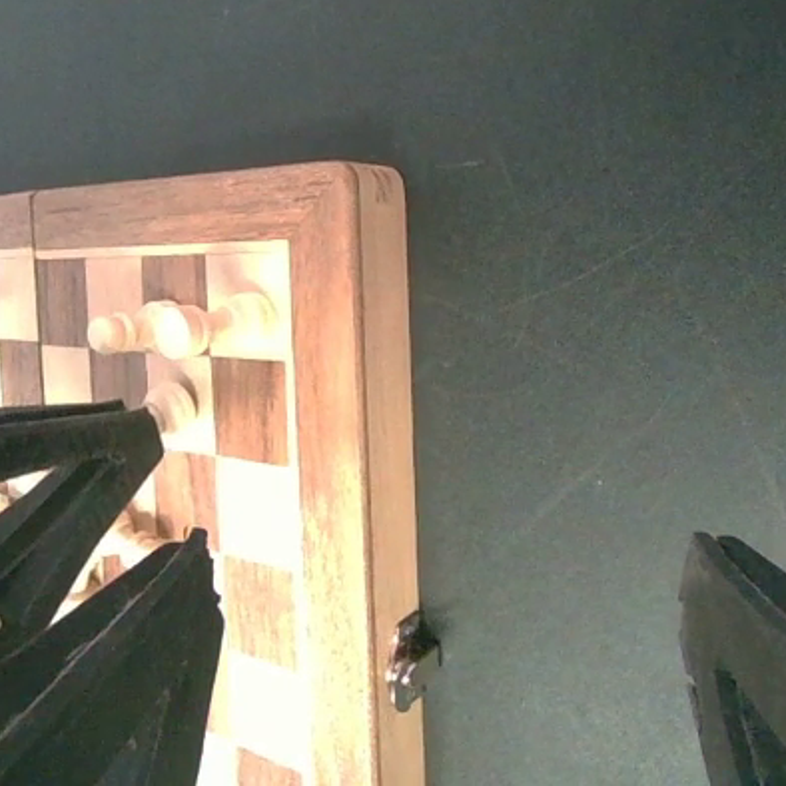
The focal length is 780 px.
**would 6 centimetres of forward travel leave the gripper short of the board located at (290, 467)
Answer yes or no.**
yes

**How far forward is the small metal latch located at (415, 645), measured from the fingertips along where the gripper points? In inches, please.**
Roughly 3.5 inches.

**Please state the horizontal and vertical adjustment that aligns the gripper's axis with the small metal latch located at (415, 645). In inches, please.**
You'd move 0.3 inches to the left and 4.5 inches down.

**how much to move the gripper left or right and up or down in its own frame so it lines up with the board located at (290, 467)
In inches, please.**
The sideways and vertical offset from the gripper's axis to the board located at (290, 467) is 1.7 inches to the left and 2.6 inches down.

